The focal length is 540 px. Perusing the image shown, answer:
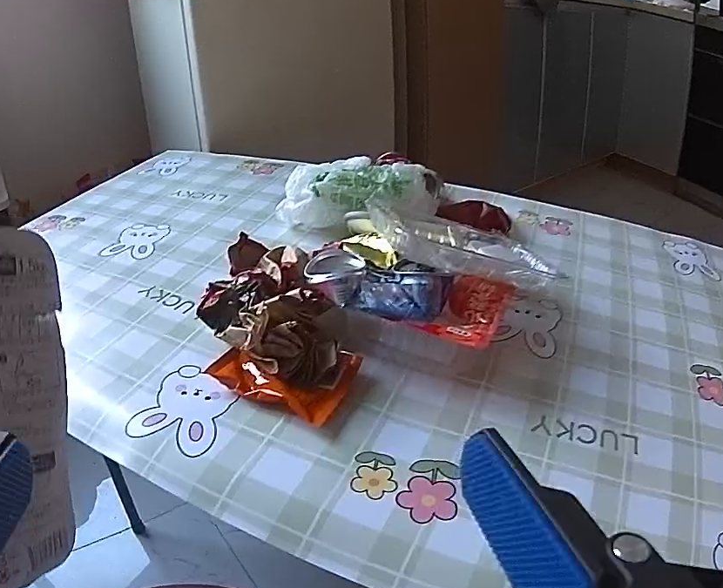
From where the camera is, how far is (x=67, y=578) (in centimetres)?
69.4

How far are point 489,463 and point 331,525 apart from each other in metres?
0.25

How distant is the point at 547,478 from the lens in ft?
1.16

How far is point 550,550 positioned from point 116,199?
0.82 m

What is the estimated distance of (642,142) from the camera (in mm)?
2096

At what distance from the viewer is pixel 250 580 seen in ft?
2.45

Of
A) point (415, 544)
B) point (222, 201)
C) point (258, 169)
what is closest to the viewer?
point (415, 544)

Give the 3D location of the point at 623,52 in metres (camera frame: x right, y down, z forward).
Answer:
(1.167, -0.991, 1.930)

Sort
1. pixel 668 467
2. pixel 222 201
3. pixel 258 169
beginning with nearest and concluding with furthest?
1. pixel 668 467
2. pixel 222 201
3. pixel 258 169

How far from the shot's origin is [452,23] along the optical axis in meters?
1.14

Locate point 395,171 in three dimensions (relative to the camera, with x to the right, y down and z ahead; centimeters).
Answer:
(4.0, -13.6, 58.8)

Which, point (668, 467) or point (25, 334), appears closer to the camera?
point (25, 334)

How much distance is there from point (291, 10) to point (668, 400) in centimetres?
91.1

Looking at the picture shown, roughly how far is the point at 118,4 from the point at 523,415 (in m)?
1.45

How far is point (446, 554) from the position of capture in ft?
1.00

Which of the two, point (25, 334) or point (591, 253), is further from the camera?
point (591, 253)

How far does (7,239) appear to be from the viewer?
19.4 cm

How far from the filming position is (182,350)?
463mm

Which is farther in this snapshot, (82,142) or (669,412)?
(82,142)

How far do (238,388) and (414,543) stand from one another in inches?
7.33

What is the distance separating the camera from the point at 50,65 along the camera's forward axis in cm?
118.3

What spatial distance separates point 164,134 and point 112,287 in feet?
2.58

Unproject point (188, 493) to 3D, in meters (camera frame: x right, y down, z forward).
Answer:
(-0.116, 0.140, 0.341)
